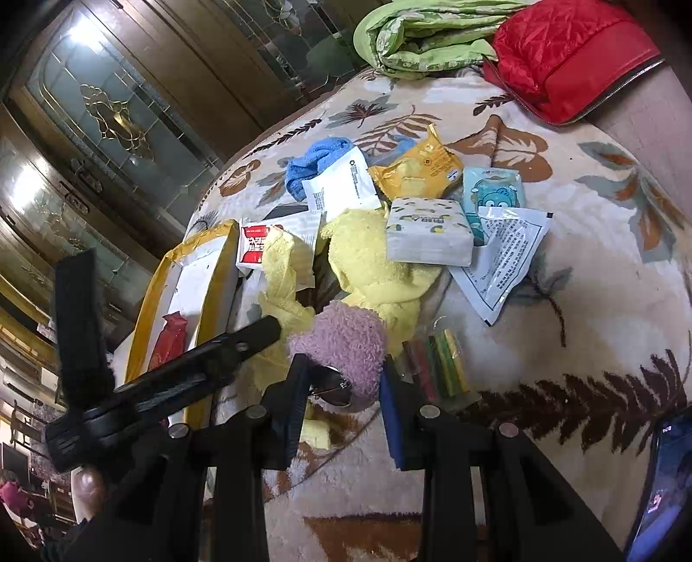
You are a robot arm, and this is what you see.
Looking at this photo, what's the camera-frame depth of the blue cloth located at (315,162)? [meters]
0.278
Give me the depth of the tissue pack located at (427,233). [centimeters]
14.4
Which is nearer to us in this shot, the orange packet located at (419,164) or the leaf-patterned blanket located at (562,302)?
leaf-patterned blanket
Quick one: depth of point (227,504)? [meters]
0.041
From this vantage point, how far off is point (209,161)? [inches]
38.2
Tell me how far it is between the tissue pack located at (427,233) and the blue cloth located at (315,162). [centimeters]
19.4
